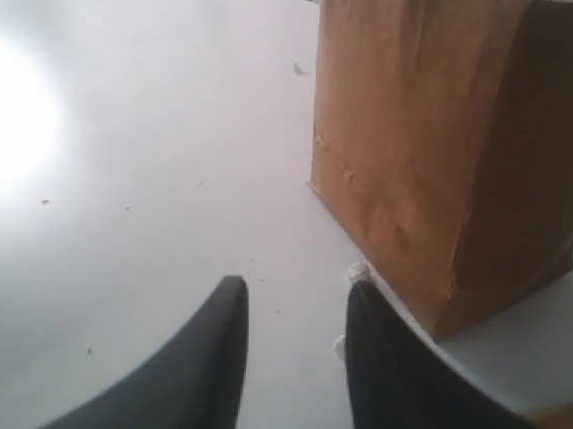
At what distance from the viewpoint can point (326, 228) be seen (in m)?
0.492

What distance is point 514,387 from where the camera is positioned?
360 millimetres

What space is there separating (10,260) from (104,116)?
259mm

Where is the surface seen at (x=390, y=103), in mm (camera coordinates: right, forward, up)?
(70, 335, 75)

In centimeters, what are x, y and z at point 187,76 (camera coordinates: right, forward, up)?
(-15.0, 75.6, 20.9)

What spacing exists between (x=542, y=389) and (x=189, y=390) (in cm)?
35.5

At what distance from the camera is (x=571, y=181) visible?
30.8 cm

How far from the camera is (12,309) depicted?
0.458 metres

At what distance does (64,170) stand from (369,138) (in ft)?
1.289

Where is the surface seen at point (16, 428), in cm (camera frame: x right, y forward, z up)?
(-19.2, 37.9, -15.2)

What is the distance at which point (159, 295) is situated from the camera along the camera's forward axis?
1.484ft

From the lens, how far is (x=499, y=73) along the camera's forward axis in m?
0.237

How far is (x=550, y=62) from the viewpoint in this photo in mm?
230

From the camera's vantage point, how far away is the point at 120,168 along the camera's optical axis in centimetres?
59.7

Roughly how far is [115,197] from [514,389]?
1.384 ft

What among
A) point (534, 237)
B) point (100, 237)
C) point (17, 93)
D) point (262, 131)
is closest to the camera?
point (534, 237)

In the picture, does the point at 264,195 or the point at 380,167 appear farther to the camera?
the point at 264,195

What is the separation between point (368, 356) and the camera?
0.333 ft

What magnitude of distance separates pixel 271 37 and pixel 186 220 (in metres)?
0.447

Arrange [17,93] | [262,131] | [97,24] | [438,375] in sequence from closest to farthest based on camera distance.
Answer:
[438,375], [262,131], [17,93], [97,24]

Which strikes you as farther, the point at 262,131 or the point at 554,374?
the point at 262,131

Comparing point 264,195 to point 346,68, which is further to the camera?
point 264,195
